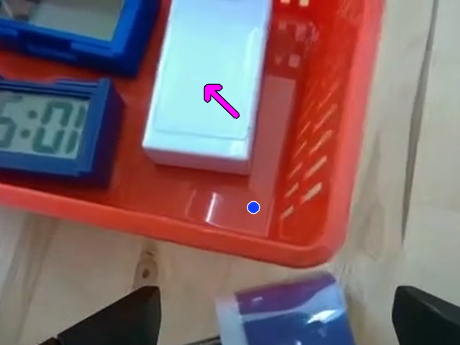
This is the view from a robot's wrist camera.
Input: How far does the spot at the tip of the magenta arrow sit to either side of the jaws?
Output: Left: 2 cm.
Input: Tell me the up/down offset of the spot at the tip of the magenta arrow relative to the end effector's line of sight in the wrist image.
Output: Up: 5 cm.
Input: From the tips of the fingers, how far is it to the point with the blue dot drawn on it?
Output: 4 cm.
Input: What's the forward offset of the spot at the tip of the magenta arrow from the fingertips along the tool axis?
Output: 4 cm.
